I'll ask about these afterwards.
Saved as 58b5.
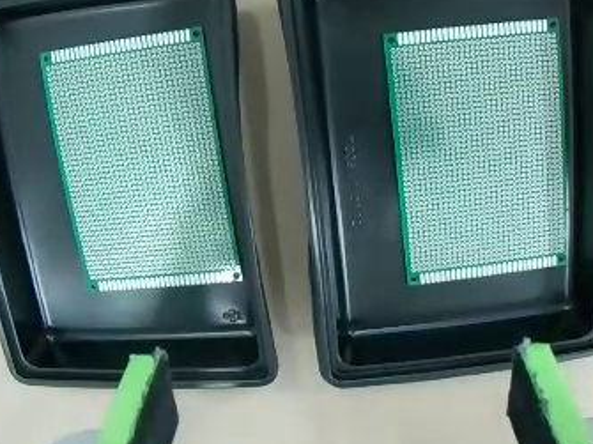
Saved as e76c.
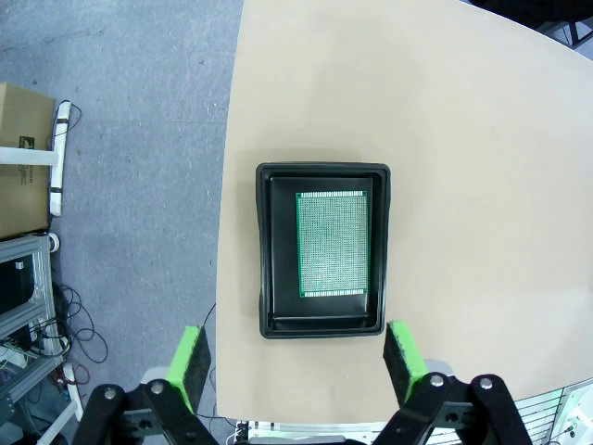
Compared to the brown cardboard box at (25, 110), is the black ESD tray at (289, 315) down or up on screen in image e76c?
down
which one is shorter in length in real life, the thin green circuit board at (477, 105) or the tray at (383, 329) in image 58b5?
the thin green circuit board
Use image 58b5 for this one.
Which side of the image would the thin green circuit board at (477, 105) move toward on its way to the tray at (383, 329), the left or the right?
left
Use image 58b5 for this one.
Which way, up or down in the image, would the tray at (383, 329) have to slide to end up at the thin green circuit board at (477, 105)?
up
